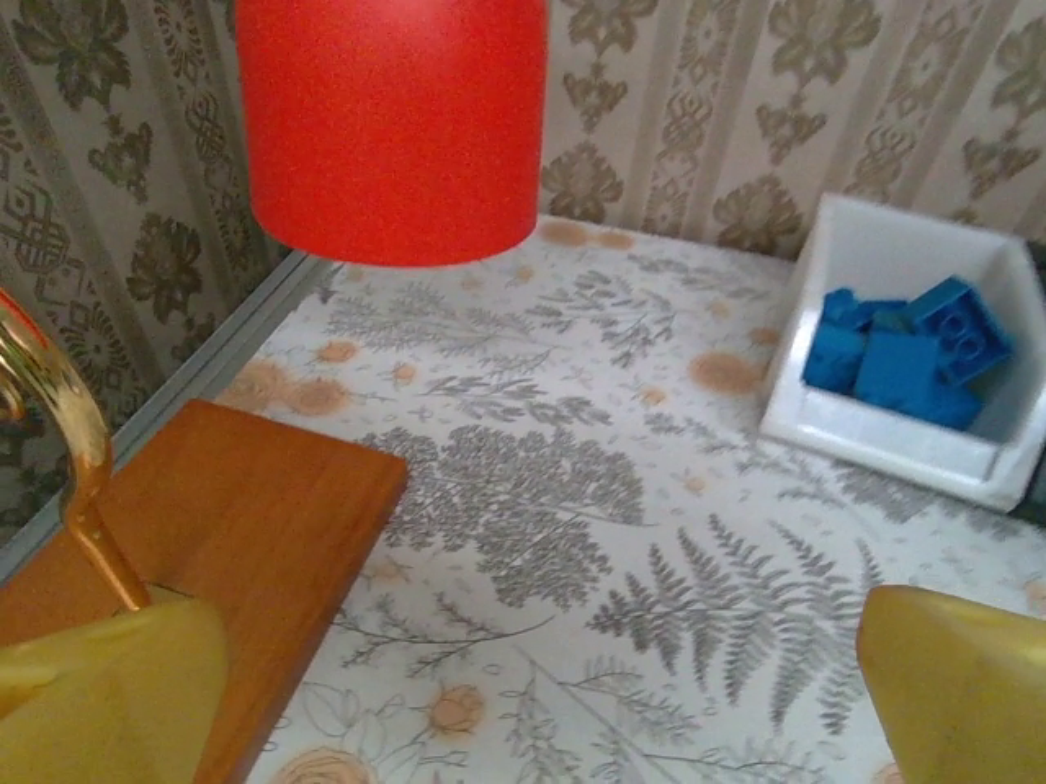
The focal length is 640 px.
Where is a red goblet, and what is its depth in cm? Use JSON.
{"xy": [393, 123], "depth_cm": 14.9}
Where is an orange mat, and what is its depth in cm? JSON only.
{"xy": [180, 523], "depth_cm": 27.1}
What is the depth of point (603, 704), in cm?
24.7
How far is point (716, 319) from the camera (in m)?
0.435
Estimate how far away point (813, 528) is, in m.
0.315
